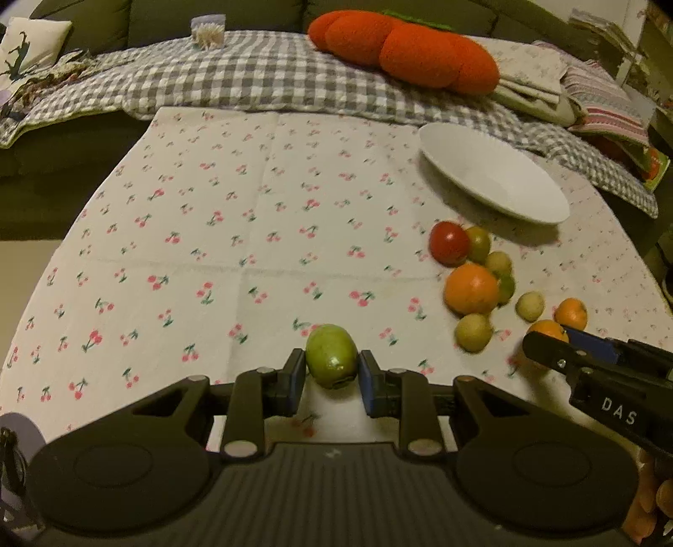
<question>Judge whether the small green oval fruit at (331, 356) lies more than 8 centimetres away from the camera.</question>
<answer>Yes.</answer>
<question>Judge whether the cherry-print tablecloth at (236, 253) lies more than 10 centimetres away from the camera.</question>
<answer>Yes.</answer>
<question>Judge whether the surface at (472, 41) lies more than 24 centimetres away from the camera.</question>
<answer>Yes.</answer>
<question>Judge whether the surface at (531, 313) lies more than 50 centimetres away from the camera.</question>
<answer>No.</answer>
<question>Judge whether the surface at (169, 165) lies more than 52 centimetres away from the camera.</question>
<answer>No.</answer>
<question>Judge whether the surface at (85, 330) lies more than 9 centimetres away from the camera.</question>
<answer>Yes.</answer>
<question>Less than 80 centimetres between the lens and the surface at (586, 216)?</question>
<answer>Yes.</answer>
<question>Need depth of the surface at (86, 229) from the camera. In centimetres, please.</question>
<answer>22.4 centimetres.</answer>
